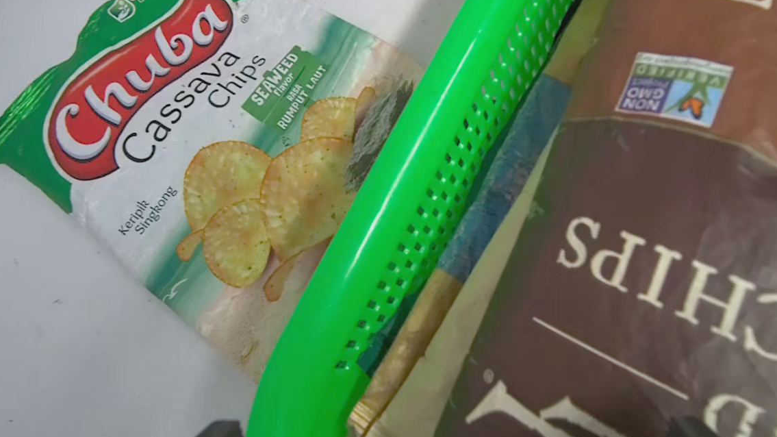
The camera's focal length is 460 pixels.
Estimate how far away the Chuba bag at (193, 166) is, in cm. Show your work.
Actual size ≈ 19.0 cm
Edge pixels: (119, 259), (319, 10)
Size in the image = √((319 − 119)² + (259 − 10)²) = 319 px
Distance from the camera = focal length × actual size ÷ size in the image = 460 × 19.0 ÷ 319 = 27.4 cm
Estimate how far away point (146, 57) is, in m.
0.31
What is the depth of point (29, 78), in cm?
33.8
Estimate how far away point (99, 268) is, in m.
0.28
